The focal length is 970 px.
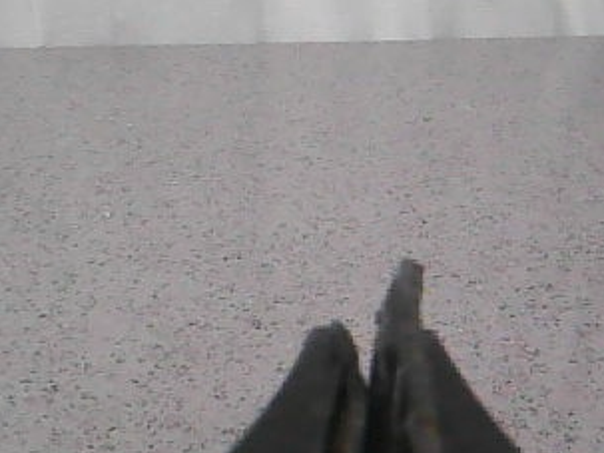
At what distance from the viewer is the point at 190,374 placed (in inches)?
16.18

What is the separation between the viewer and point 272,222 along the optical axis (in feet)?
1.739

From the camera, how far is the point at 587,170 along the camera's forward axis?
1.884ft

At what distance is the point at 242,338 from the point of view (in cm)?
43.3

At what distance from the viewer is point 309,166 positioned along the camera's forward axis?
592 mm

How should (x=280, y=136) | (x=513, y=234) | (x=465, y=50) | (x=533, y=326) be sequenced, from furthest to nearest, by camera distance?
(x=465, y=50)
(x=280, y=136)
(x=513, y=234)
(x=533, y=326)

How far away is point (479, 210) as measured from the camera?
1.745ft

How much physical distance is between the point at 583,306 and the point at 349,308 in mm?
107

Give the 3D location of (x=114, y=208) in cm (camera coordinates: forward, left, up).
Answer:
(55.2, 10.3, 1.0)

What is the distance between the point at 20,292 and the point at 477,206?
240 mm

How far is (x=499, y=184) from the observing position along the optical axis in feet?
1.835

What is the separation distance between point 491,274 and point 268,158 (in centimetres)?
18.9

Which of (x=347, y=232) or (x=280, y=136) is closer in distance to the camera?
(x=347, y=232)

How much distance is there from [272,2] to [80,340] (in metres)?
0.451

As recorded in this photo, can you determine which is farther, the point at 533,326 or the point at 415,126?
the point at 415,126

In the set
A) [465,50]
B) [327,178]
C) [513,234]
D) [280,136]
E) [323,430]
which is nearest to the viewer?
[323,430]

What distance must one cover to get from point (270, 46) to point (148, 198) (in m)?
0.293

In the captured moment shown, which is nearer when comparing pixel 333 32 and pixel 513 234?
pixel 513 234

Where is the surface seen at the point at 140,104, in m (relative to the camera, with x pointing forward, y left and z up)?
(0.700, 0.114, 0.086)

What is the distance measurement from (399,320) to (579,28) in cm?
76.4

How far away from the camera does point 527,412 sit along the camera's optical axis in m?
0.376

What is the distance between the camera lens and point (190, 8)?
0.813 meters

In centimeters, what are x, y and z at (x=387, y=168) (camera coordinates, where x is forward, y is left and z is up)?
(58.5, -5.2, 3.5)
